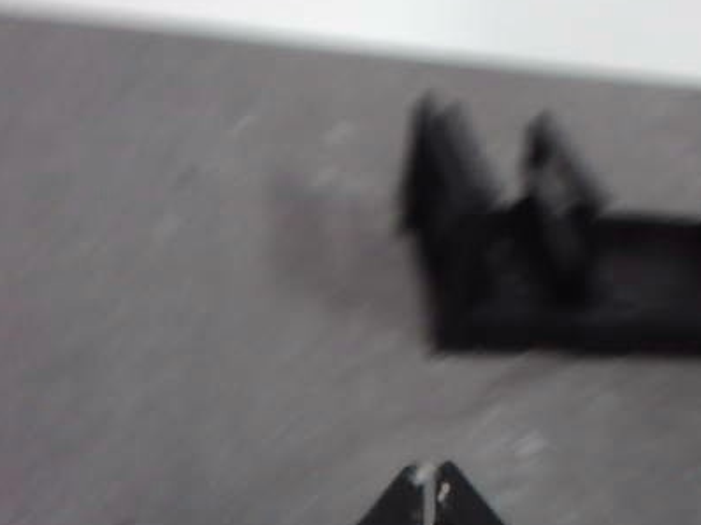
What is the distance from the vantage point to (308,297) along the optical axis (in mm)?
378

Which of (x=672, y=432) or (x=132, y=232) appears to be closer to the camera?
(x=672, y=432)

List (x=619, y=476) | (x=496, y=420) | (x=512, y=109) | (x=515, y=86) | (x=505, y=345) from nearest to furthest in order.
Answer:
(x=619, y=476), (x=496, y=420), (x=505, y=345), (x=512, y=109), (x=515, y=86)

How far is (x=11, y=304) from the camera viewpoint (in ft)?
1.152

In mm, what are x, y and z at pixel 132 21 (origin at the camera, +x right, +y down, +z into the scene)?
(-176, -197, 687)

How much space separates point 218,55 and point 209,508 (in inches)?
17.92

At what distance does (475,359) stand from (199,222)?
0.166 m

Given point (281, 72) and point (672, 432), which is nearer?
point (672, 432)

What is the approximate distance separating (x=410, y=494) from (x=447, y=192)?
0.248m

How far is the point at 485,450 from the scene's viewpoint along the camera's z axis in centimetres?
30.3

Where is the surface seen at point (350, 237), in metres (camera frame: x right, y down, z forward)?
(0.000, -0.013, 0.430)

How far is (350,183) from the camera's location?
486 mm

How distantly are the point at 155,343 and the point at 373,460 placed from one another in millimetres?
107

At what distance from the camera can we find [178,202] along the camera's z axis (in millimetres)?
440

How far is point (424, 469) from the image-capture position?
289 millimetres

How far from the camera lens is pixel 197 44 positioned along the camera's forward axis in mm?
662

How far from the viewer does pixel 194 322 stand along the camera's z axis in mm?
353

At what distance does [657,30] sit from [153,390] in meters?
0.618

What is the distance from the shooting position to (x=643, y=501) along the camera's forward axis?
0.944ft

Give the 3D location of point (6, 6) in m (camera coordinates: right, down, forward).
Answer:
(-0.272, -0.204, 0.680)

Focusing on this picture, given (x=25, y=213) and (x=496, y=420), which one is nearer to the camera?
(x=496, y=420)

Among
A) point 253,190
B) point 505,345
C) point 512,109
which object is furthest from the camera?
point 512,109

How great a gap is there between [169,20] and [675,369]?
0.525m
